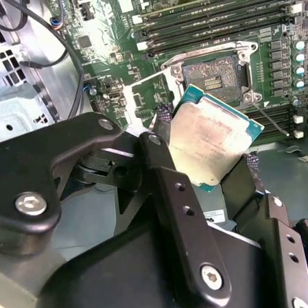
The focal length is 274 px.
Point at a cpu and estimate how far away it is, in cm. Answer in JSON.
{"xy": [214, 141], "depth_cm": 14.3}
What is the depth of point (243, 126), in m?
0.140
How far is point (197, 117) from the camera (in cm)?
13.6
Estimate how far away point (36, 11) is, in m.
0.275
